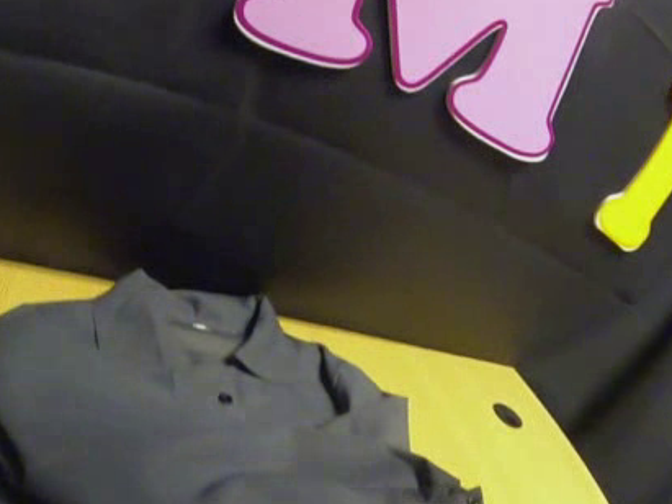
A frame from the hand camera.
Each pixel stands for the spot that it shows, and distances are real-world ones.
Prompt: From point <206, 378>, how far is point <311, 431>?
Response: Just about 123 mm.

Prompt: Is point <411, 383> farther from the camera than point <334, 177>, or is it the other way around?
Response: Point <411, 383>, I'd say.

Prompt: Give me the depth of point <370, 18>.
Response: Depth: 405 mm.

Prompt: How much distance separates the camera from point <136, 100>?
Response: 394 mm or so.

